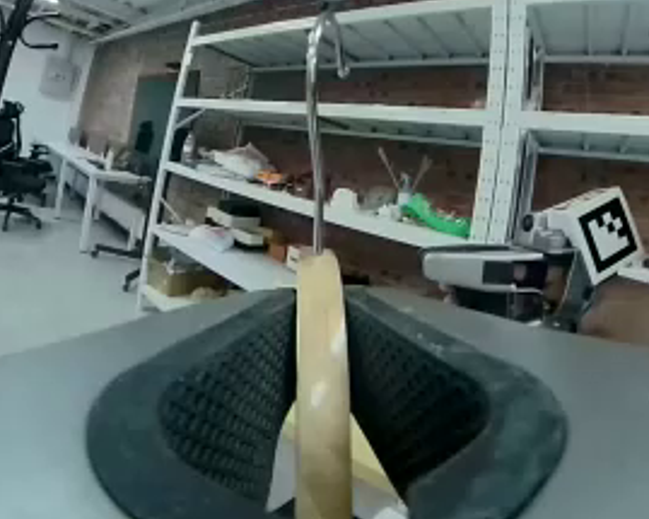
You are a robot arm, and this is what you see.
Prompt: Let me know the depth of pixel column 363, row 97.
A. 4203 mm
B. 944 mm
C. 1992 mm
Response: C. 1992 mm

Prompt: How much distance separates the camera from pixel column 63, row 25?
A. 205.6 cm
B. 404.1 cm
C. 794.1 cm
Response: B. 404.1 cm

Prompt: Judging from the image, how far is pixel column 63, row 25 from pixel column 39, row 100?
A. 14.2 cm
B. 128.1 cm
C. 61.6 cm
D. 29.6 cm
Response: B. 128.1 cm

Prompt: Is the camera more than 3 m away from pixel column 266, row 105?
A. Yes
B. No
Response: B. No

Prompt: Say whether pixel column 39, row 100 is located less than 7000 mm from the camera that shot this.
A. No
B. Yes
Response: B. Yes

